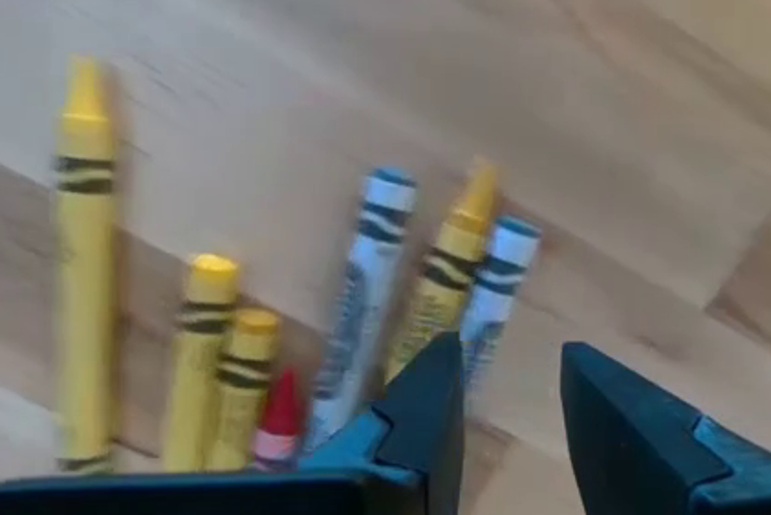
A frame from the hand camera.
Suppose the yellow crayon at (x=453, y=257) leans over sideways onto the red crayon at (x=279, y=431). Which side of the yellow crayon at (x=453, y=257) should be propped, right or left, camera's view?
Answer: left
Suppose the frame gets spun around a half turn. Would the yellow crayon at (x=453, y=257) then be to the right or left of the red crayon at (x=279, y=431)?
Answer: left
